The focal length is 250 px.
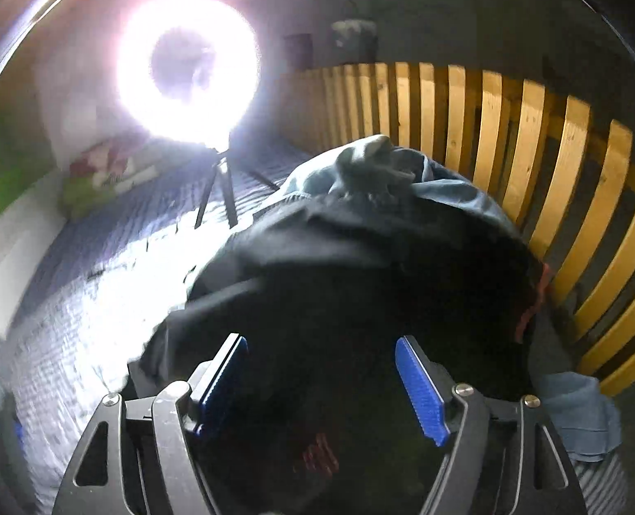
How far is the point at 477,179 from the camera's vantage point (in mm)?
280

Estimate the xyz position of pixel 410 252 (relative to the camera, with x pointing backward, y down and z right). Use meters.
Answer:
(-0.159, -0.003, 0.060)

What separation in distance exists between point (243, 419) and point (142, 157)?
1.084m

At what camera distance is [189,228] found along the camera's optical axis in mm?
464

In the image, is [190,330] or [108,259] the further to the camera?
[108,259]

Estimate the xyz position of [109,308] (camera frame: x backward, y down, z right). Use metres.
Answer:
(-0.329, 0.083, -0.364)

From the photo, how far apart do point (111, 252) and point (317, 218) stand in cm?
59.4

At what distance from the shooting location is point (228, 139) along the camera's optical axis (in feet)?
1.251

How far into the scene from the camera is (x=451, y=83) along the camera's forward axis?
0.241 m

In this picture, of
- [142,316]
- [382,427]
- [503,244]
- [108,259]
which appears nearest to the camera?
[382,427]

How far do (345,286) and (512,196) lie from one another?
25.1 cm

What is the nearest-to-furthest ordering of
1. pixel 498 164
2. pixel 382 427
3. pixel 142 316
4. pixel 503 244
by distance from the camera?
pixel 382 427 < pixel 503 244 < pixel 498 164 < pixel 142 316

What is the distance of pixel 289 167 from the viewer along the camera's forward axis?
62.3 centimetres

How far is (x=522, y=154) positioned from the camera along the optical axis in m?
0.201

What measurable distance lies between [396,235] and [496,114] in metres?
0.227

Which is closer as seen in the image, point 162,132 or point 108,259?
point 162,132

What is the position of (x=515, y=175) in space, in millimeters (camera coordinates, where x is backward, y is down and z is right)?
(-220, -99, 230)

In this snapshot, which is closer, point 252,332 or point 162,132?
point 252,332

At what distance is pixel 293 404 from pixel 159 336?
12.3 centimetres

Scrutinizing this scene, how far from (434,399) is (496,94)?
1.035 ft

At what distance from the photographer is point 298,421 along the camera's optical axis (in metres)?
0.138

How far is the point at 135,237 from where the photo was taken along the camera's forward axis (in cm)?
49.3

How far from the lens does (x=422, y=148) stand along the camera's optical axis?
1.136 feet
